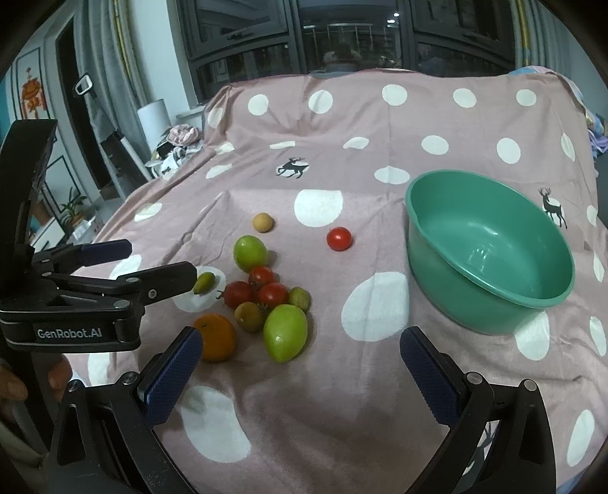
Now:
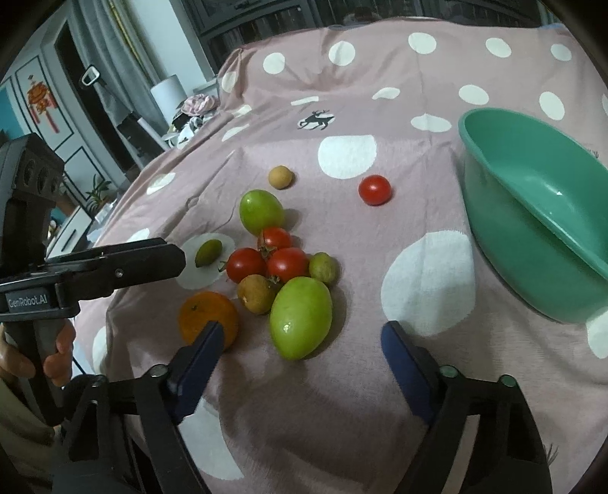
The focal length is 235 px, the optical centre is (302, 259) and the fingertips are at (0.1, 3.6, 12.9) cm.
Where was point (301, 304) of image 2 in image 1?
[286, 323]
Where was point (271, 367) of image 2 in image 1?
[264, 368]
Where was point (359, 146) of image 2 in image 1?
[329, 200]
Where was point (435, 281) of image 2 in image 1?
[379, 307]
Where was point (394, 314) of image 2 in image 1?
[351, 329]
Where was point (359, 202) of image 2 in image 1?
[327, 248]
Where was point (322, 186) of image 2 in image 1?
[298, 233]
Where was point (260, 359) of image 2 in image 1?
[256, 363]
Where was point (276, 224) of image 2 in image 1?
[262, 264]
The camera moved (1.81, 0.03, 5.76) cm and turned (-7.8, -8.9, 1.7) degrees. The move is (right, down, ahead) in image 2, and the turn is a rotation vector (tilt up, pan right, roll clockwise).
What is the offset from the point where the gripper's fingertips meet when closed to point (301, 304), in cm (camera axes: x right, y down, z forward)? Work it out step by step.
Same point in image 1: (286, 323)
Lens distortion: small
With the camera's turn undone = (286, 323) rotated by (7.8, 8.9, -1.7) degrees = (324, 290)
Shift in x = 324 - 301 = 23 px
Pixels from centre = 324 - 302 = 22 px
Depth = (focal length × move right - pixels from centre × move ahead) / shift = (235 × 1.81 - 22 × 5.76) / 23 = (425.35 - 126.72) / 23 = 298.63 / 23 = 13.0 cm
Right of the camera = (x - centre x) × depth / focal length = (301 - 302) × 13.0 / 235 = -0.1 cm
Down from the camera = (y - centre y) × depth / focal length = (304 - 259) × 13.0 / 235 = 2.5 cm
Offset = (right, down, depth) - fingertips = (-0.1, 2.5, 13.0) - (0.1, 3.6, 12.9) = (-0.2, -1.1, 0.1) cm
If I closed now, would that point be between the fingertips? maybe
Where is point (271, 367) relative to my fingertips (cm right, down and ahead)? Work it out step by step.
Same point in image 1: (264, 368)
Lens distortion: too large to triangulate
Estimated depth ≈ 12.9 cm
Right of the camera ≈ -1.8 cm
Down from the camera ≈ 6.4 cm
Offset = (right, down, depth) - fingertips = (-1.8, 6.4, 12.9) - (0.1, 3.6, 12.9) = (-1.9, 2.8, 0.0) cm
If I closed now, would that point be between the fingertips? no
